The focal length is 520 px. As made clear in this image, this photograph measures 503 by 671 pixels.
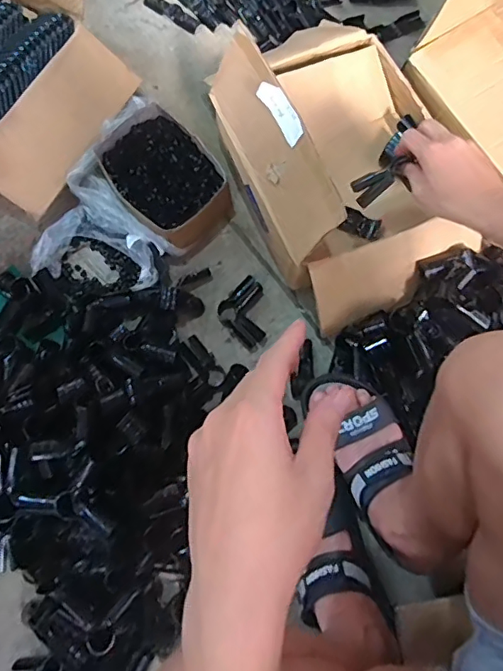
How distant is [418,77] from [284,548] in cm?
71.2

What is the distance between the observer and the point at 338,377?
2.476 feet

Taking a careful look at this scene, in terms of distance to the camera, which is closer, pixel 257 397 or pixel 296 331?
pixel 257 397

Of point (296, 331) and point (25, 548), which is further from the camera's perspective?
point (25, 548)

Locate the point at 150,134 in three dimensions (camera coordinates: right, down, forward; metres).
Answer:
(-0.165, -0.330, 0.781)

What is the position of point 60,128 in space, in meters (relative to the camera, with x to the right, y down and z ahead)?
(-0.306, -0.333, 0.752)

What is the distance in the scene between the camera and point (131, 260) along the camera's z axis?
0.797 m

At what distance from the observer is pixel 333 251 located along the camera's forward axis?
0.756 metres

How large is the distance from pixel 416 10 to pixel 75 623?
3.608 ft

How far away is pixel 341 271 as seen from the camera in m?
0.706

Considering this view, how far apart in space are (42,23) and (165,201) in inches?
15.24

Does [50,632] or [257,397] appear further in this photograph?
[50,632]

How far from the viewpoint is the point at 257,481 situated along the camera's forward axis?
0.996 ft

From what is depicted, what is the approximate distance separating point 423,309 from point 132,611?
21.04 inches

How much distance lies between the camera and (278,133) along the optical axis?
629mm

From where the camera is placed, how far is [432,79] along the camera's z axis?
2.401 ft

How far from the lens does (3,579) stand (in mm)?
752

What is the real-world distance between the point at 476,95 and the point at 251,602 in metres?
0.720

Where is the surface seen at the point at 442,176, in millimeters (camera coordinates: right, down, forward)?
(205, -176, 550)

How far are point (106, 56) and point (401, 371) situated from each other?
66.6 cm

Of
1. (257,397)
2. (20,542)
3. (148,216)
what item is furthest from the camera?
(148,216)

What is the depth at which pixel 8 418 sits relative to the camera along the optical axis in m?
0.688

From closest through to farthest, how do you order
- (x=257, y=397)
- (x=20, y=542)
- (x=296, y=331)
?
(x=257, y=397) < (x=296, y=331) < (x=20, y=542)
